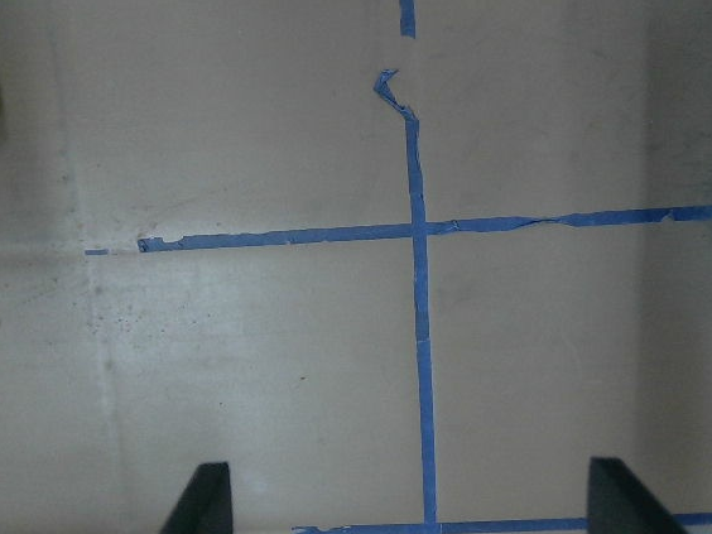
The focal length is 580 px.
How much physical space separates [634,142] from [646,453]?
23.9cm

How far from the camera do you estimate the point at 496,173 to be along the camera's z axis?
0.416m

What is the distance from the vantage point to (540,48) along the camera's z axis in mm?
399

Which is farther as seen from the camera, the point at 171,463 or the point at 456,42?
the point at 171,463

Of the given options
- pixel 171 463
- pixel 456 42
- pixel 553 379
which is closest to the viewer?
pixel 456 42

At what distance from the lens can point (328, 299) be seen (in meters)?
0.441

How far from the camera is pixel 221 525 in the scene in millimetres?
138

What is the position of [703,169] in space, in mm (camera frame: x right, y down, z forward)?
(247, -69, 407)

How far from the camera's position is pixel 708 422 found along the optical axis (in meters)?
0.441

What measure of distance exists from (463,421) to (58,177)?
0.357 m

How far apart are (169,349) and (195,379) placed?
0.101 ft

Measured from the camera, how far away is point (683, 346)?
0.431 metres

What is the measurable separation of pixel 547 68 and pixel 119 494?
1.528ft

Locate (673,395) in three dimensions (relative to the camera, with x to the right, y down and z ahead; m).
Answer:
(0.241, 0.098, 0.439)

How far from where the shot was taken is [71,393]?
0.467m

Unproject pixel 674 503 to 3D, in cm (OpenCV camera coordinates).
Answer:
(25.1, 18.6, 45.5)

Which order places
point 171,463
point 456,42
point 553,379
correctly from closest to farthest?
point 456,42, point 553,379, point 171,463

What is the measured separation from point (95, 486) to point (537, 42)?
1.582 feet

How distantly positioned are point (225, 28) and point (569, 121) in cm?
25.1

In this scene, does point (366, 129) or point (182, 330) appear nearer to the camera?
point (366, 129)

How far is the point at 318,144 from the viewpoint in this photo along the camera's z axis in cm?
42.0

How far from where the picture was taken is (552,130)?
1.340 ft

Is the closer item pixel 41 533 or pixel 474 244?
pixel 474 244
